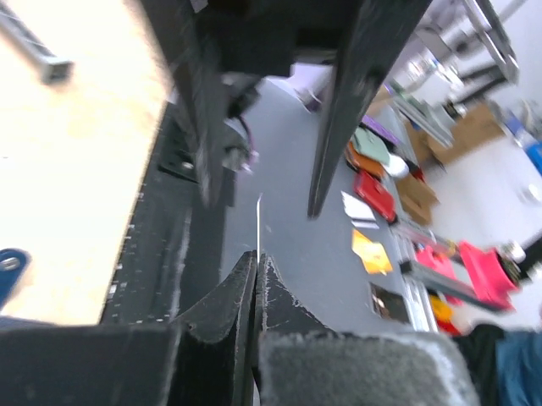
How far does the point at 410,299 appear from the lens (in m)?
0.618

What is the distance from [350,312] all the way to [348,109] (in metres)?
0.414

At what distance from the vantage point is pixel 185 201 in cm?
40.8

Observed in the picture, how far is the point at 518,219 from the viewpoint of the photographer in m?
2.270

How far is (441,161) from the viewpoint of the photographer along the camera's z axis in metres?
2.813

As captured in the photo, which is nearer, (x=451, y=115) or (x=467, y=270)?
(x=467, y=270)

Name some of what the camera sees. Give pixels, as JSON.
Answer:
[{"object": "grey card", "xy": [258, 222]}]

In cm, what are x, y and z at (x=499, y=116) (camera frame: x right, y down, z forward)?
(170.7, -68.6, 250.0)

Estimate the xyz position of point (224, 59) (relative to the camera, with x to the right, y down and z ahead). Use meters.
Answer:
(-0.028, -0.079, 0.176)

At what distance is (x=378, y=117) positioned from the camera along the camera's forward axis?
0.992 metres

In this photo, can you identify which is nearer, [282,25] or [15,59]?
[282,25]

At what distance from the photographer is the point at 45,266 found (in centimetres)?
28.3

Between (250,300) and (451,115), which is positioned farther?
(451,115)

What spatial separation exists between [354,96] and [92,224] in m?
0.295

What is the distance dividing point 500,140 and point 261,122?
8.673 feet

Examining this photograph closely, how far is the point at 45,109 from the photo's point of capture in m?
0.355

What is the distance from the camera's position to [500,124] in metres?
2.497

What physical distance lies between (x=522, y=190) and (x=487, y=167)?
0.325 m
